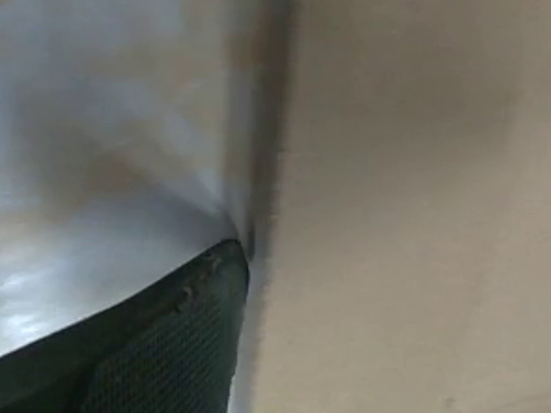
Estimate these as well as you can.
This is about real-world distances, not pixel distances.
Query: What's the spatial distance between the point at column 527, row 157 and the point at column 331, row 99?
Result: 2.0 in
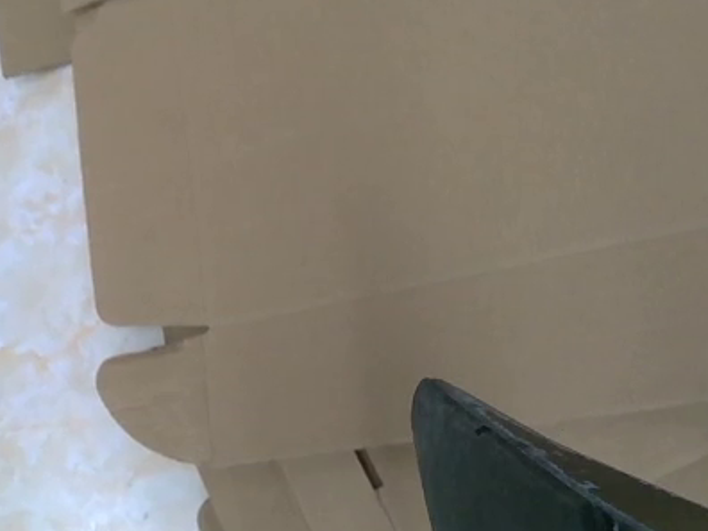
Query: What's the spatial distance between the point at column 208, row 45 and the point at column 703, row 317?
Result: 9.4 in
